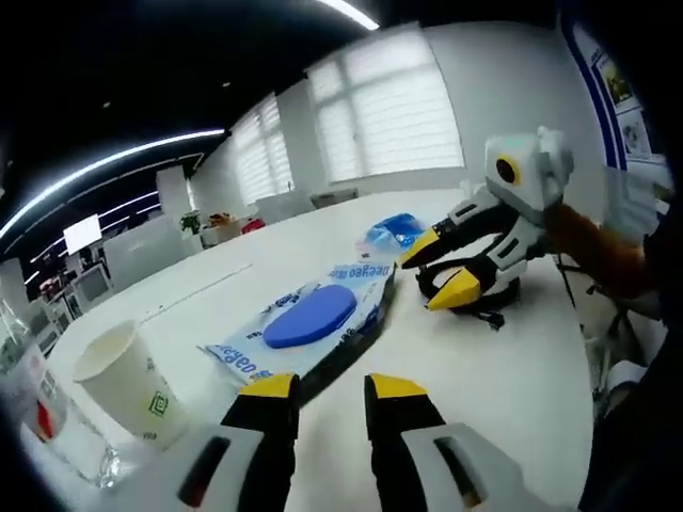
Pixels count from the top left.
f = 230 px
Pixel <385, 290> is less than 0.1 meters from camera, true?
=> No
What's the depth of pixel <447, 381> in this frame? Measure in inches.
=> 5.0 inches
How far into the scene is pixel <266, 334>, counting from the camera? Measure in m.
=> 0.196 meters
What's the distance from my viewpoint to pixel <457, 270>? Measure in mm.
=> 272 millimeters
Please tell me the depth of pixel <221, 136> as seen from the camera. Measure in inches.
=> 151.5 inches
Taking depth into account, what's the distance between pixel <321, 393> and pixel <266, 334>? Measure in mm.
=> 80 millimeters
